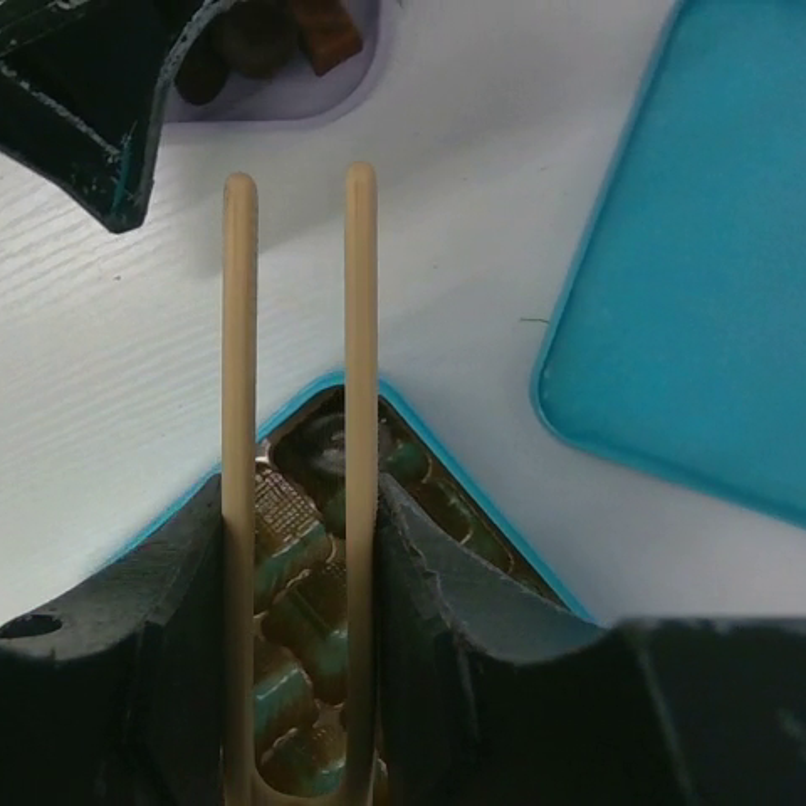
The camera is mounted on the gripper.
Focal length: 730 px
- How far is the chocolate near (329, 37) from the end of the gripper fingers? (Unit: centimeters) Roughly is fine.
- 19 cm
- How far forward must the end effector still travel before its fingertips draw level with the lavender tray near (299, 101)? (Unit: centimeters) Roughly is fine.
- 19 cm
